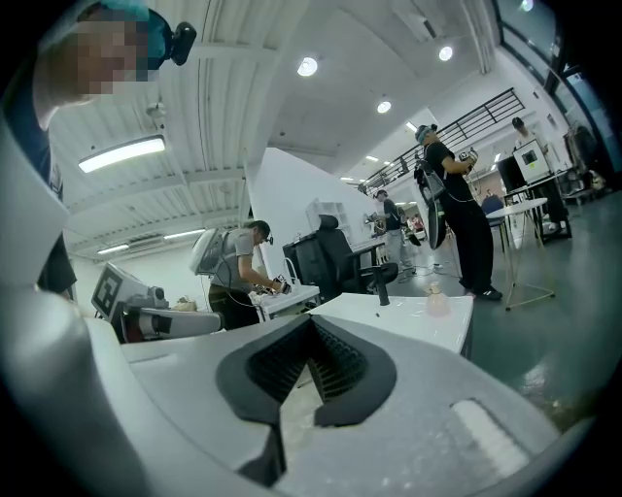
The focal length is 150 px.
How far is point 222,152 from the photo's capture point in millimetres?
1781

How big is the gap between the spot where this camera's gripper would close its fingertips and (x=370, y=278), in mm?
1183

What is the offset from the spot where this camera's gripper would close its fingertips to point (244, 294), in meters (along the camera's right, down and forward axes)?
(-0.524, 0.350, 0.971)

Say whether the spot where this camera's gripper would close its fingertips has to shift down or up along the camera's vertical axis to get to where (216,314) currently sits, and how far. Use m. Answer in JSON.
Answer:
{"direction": "down", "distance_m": 0.031}

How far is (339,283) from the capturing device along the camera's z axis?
1.339 m

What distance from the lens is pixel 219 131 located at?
1.402 meters

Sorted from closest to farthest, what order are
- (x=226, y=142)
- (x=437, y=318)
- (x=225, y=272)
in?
(x=437, y=318) < (x=225, y=272) < (x=226, y=142)

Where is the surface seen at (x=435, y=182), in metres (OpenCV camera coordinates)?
(1.078, -0.530, 0.993)

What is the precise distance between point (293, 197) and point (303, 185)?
1.598 feet

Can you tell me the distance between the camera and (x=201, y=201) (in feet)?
9.064

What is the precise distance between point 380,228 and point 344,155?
16.510 feet

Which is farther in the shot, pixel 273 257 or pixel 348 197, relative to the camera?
pixel 348 197

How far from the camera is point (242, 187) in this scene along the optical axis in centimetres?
264.4

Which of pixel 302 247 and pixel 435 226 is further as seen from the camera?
pixel 302 247

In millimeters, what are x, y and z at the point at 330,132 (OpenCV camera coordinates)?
(816, -4637, 5217)

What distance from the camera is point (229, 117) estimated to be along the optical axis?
1.279 m

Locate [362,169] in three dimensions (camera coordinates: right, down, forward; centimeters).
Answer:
(279.7, -404.6, 721.5)

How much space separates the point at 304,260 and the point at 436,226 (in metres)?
1.468

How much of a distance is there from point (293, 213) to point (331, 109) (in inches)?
174.23

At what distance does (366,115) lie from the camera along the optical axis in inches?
172.45

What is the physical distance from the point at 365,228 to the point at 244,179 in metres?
3.146

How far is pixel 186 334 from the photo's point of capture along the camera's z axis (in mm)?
113

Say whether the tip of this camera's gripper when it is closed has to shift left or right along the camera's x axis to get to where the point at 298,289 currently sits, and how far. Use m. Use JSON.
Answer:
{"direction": "left", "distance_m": 0.107}

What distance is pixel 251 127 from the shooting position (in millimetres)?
1466

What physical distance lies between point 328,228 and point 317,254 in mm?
330

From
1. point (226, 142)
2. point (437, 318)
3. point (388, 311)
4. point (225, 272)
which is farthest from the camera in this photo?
point (226, 142)

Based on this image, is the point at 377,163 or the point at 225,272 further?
the point at 377,163
